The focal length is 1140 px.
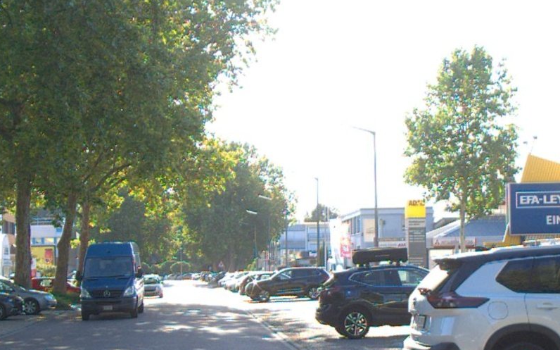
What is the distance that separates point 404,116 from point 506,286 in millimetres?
61492

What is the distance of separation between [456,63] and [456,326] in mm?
61865

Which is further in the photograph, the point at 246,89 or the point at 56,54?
the point at 246,89

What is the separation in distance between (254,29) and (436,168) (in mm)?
24270

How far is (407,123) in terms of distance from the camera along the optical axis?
73.2m

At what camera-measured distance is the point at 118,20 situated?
27.5 meters

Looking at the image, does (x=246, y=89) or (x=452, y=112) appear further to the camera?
(x=452, y=112)

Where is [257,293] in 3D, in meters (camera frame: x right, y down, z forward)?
(-1.21, 6.01, 60.54)

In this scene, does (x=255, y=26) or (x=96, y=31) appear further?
(x=255, y=26)

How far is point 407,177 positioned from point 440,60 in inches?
305

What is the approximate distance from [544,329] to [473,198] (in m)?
59.5

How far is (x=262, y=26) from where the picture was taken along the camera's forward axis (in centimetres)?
5206

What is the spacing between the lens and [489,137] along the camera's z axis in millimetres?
71467

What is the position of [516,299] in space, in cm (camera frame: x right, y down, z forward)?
(252, 127, 1221)

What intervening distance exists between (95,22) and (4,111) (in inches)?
1144

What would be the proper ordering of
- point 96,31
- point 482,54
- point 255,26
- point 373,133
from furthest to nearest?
1. point 482,54
2. point 373,133
3. point 255,26
4. point 96,31

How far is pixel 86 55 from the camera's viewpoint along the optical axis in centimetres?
2781

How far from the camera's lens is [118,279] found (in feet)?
130

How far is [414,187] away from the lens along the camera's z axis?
71897mm

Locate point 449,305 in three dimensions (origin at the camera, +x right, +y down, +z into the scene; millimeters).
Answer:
(1827, 1349, 12312)

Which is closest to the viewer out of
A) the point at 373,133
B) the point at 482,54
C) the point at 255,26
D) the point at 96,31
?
the point at 96,31

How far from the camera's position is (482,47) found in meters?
72.7

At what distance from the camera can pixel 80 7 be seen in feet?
88.6
